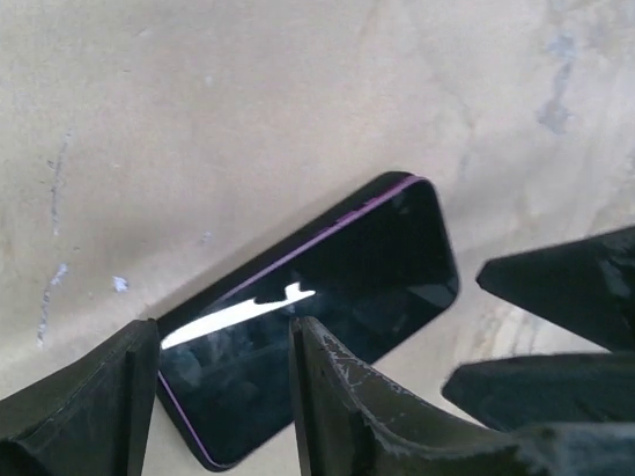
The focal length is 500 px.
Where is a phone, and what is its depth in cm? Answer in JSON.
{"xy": [361, 273], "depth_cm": 21.9}
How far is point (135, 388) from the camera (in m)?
0.116
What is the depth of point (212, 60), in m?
0.182
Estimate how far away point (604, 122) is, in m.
0.322
